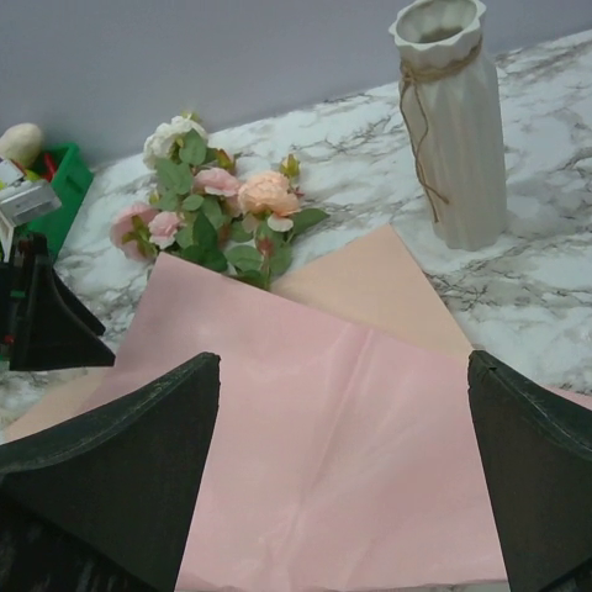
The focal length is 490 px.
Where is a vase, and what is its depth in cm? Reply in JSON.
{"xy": [449, 98], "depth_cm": 36.6}
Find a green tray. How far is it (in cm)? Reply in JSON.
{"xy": [74, 178], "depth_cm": 76.7}
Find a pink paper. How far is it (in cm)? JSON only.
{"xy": [342, 484], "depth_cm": 43.9}
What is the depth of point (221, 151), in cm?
67.9
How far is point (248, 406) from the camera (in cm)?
50.6
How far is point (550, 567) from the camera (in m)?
0.084
